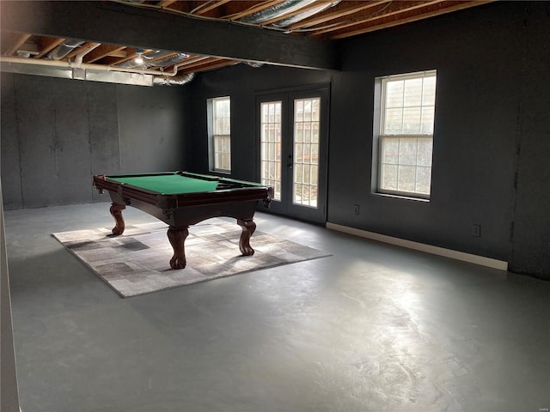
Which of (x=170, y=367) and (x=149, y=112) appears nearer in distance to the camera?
(x=170, y=367)

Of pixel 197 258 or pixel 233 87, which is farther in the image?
pixel 233 87

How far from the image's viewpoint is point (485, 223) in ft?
15.0

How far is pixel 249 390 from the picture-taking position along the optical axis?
92.7 inches

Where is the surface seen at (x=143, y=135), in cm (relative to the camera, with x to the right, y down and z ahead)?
(-267, -144, 907)

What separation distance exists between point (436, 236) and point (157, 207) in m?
3.09

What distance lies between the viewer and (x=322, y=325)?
3.17m

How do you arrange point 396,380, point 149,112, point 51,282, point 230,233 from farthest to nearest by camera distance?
point 149,112 → point 230,233 → point 51,282 → point 396,380

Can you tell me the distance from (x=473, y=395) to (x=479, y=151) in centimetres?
294

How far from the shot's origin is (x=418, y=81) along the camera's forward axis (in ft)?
17.1

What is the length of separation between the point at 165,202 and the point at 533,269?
351 cm

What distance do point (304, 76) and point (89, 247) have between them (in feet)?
12.5

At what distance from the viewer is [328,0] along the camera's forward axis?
4.05 meters

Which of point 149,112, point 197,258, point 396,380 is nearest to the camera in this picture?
point 396,380

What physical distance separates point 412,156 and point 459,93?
924 millimetres

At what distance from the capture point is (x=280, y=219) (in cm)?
709

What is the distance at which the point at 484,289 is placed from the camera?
388cm

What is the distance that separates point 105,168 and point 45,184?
3.57 feet

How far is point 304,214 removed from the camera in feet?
22.7

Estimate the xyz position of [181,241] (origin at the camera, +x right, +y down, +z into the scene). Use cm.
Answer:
(-92, 35, 439)

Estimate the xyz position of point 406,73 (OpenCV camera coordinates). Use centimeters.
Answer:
(153, -155, 521)

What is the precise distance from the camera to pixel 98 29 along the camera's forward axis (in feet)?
13.4

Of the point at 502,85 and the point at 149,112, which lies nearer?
the point at 502,85
